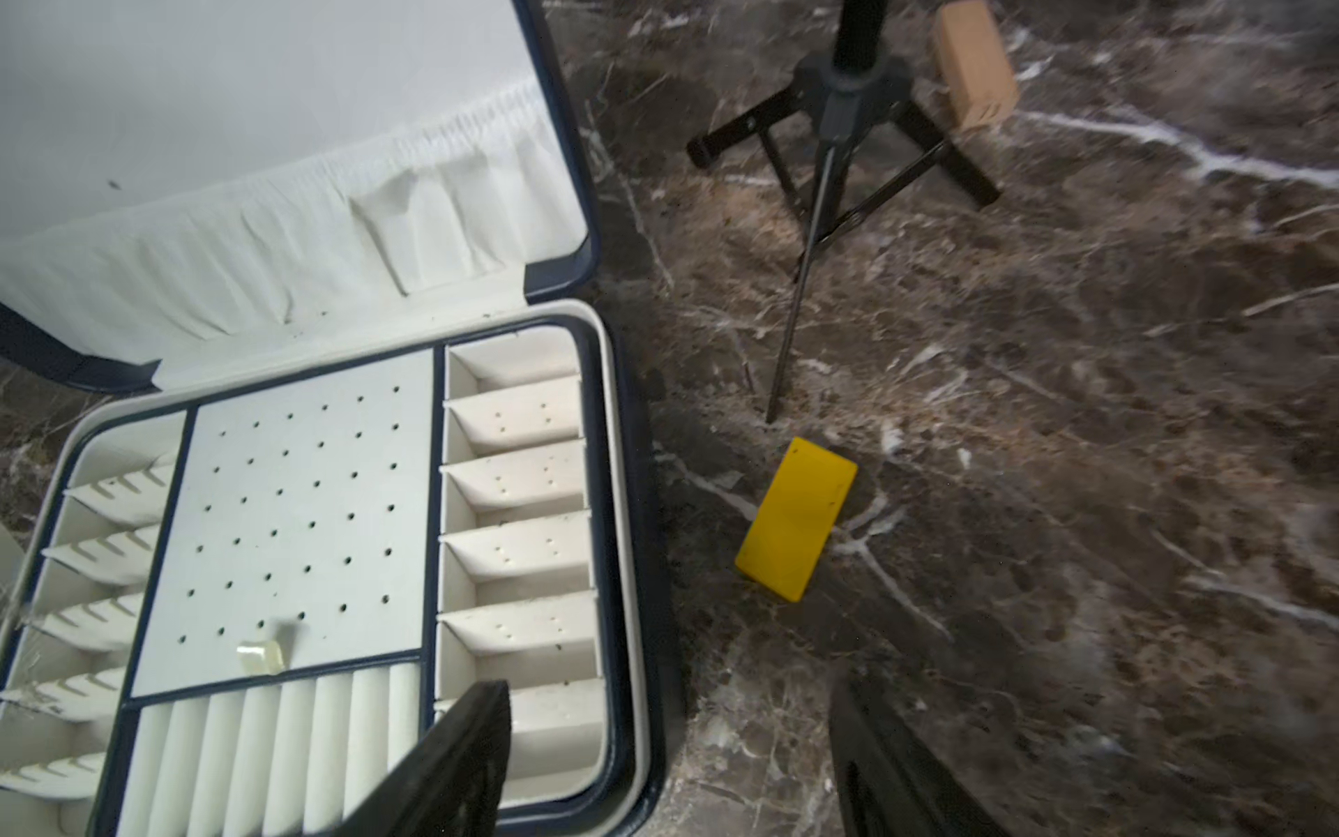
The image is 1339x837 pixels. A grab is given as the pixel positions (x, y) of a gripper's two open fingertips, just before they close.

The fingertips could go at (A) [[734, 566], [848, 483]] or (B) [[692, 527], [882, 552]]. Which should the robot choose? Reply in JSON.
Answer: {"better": "B", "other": "finger_hits_object"}

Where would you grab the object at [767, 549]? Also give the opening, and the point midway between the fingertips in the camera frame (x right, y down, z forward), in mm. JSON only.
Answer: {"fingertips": [[741, 490], [850, 550]], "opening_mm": 50, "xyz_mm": [56, 36, 203]}

